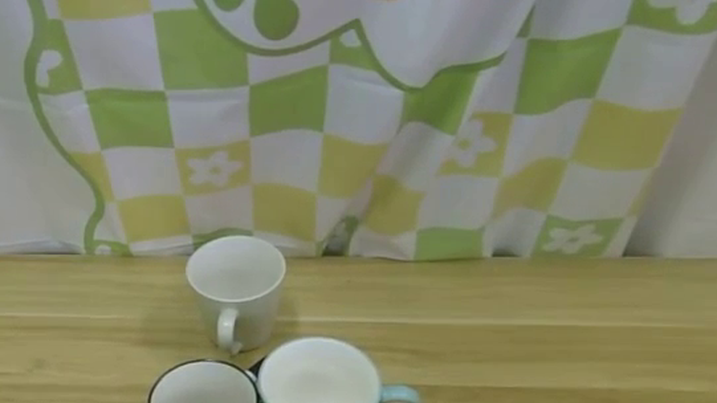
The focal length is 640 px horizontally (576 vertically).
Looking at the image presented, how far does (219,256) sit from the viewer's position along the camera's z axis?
600 millimetres

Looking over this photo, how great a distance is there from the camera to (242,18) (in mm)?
524

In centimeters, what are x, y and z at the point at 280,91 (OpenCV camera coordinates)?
(-7.1, -10.7, 59.4)

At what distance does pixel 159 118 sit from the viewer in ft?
1.899

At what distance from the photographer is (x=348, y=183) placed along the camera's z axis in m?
0.673

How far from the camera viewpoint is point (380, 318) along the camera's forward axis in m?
0.680

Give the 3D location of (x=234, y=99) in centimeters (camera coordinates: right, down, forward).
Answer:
(-10.9, -10.0, 58.0)

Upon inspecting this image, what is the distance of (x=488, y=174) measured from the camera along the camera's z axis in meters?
0.666

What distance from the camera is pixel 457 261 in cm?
76.3

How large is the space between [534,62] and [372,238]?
9.49 inches

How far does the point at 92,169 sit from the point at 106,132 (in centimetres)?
5.1

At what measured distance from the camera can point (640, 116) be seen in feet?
2.104

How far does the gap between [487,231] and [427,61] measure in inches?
9.56

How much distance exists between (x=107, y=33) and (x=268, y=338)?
1.120ft

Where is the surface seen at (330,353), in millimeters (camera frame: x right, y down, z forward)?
(-19, 127, 482)

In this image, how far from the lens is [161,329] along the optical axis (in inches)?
25.15
